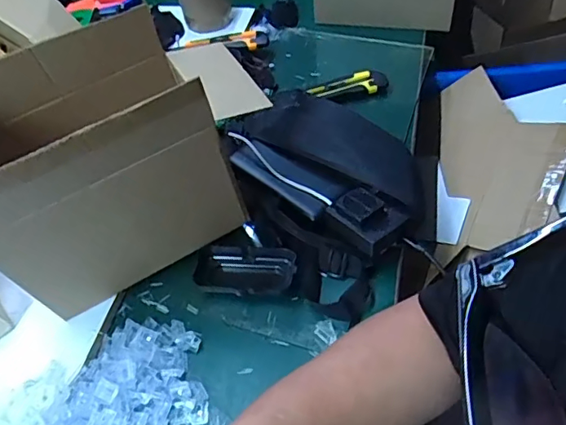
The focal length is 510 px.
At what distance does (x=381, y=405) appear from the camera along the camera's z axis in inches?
16.44

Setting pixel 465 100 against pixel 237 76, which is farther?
pixel 465 100

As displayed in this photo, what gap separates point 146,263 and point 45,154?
0.18 m

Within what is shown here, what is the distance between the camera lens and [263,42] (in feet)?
2.66

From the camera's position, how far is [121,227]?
1.619 feet

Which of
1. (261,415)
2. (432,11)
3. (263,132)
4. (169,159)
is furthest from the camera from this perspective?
(432,11)

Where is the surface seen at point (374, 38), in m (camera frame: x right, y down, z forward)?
(0.149, -0.283, 0.821)

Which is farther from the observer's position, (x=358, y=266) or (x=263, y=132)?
(x=263, y=132)

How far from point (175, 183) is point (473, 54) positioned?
32.89 inches

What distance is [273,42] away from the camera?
82.8cm

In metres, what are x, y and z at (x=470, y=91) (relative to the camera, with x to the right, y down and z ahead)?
(0.299, -0.192, 0.800)

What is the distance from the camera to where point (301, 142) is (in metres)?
0.63

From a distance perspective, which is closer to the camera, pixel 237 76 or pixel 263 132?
pixel 237 76

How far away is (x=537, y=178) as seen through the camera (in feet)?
2.13

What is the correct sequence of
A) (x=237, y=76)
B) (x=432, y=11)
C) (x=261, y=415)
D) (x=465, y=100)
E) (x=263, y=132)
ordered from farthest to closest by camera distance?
(x=432, y=11) → (x=465, y=100) → (x=263, y=132) → (x=237, y=76) → (x=261, y=415)

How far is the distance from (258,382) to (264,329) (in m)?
0.06

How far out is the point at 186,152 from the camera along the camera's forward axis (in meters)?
0.46

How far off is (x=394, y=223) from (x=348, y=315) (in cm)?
11.0

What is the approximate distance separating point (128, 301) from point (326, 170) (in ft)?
0.88

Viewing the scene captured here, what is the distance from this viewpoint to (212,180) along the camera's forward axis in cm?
50.7

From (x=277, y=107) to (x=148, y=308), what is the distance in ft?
1.01

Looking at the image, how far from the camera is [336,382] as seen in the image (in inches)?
16.46

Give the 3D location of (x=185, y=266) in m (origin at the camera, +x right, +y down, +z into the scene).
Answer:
(-0.110, 0.061, 0.587)
